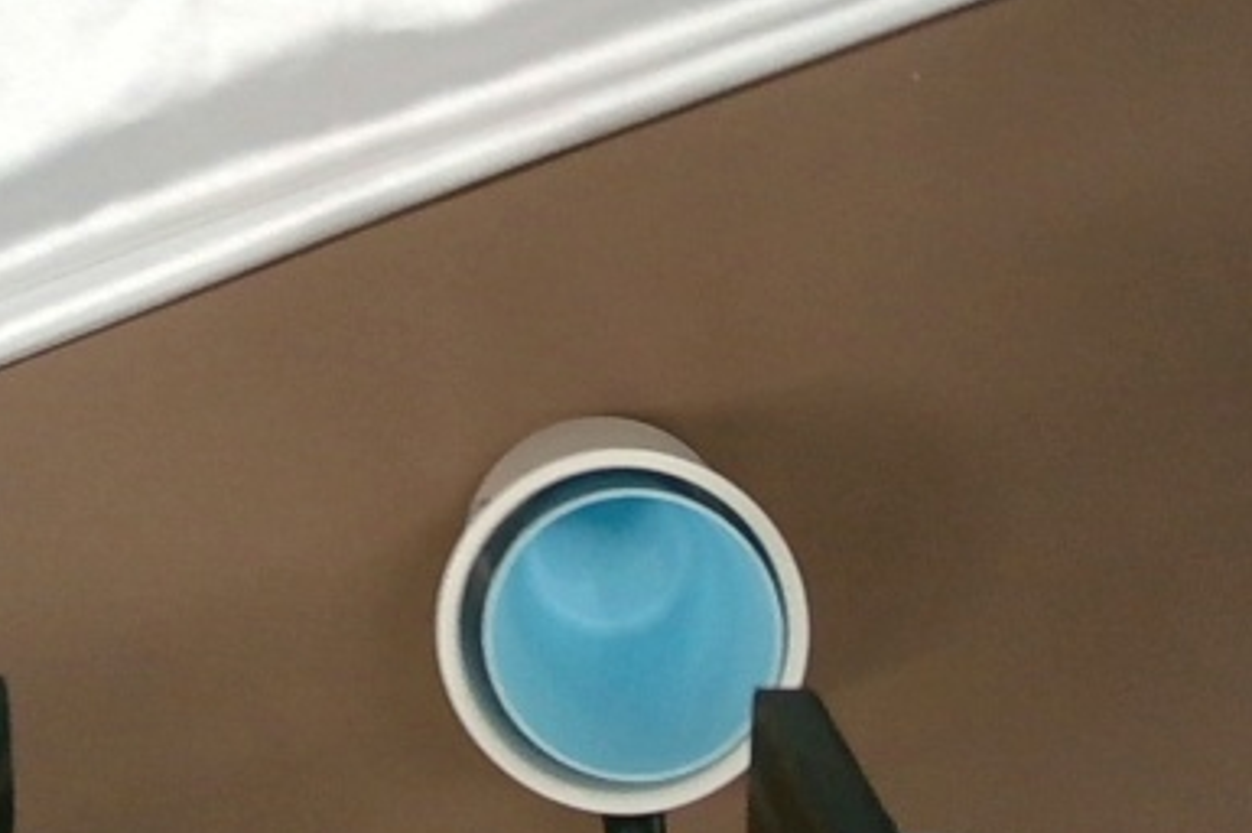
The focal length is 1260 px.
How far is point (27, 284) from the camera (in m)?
0.40
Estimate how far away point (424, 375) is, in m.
0.40
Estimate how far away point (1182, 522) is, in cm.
39.4
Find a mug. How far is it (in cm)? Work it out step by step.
Location: (469, 668)
Edges: (513, 780), (714, 472)
Span in the image = sqrt((714 - 513)**2 + (780 - 472)**2) = 368 px
Real span ~ 9.4 cm
Depth = focal length * real span / span in the image = 1260 * 9.4 / 368 = 32.2 cm
